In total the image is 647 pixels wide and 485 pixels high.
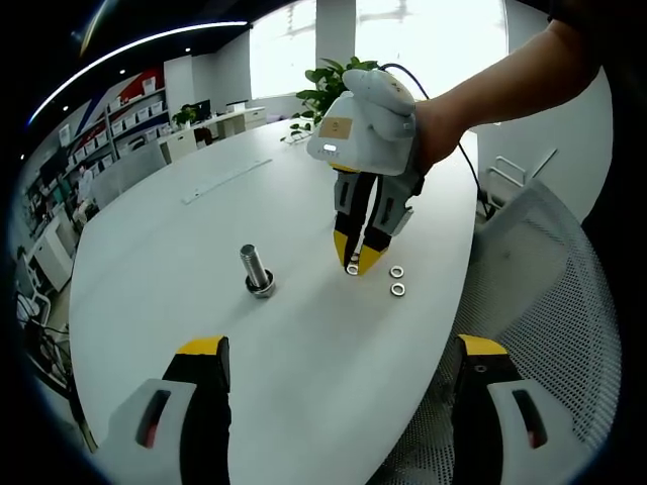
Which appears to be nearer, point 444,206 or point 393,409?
point 393,409

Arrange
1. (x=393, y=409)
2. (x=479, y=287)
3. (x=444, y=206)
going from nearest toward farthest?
(x=393, y=409), (x=479, y=287), (x=444, y=206)

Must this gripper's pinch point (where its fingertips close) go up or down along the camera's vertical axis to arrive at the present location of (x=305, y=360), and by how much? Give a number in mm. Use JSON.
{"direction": "down", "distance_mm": 48}

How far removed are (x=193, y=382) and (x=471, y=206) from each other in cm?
51.8

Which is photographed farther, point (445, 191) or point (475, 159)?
point (475, 159)

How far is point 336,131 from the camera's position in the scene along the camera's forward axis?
4.87 inches

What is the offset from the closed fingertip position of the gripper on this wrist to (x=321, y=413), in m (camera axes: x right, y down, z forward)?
(-0.014, 0.083, 0.026)

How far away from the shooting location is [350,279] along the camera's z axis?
25.6 centimetres

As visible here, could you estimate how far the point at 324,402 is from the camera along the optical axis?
150mm

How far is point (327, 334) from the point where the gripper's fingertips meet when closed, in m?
0.092

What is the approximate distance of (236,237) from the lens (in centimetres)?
31.6

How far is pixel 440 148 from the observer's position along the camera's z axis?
0.158 meters

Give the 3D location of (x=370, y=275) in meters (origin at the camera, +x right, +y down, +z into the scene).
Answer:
(0.045, 0.034, 0.261)

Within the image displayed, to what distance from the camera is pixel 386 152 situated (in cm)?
12.5

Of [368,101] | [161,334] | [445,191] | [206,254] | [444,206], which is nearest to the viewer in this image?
[368,101]

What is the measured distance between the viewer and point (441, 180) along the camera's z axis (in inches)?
19.53

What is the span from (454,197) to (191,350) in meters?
0.517

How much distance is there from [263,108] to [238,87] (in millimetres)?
1185

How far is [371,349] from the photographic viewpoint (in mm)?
189

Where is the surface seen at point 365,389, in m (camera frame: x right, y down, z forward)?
(0.028, 0.126, 0.159)

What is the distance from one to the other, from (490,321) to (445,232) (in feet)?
0.587

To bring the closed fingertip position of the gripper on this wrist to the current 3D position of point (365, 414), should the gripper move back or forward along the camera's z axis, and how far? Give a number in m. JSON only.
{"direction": "forward", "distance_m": 0.025}

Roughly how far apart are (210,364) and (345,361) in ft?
0.449

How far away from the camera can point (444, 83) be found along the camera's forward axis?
4.967 feet

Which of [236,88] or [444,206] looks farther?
[236,88]

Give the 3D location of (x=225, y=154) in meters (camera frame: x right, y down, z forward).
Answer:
(-0.416, -0.360, 0.690)

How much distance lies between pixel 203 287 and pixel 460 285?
33.8cm
